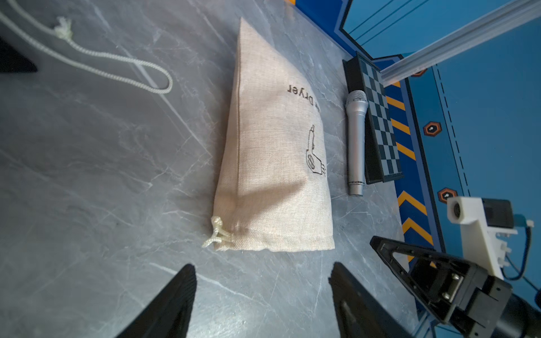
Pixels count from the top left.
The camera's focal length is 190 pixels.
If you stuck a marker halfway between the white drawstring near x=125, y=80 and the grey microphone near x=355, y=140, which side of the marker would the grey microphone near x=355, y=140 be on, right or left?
right
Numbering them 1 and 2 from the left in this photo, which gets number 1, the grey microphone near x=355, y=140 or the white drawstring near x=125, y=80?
the white drawstring
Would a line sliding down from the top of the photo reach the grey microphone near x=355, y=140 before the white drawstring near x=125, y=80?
no
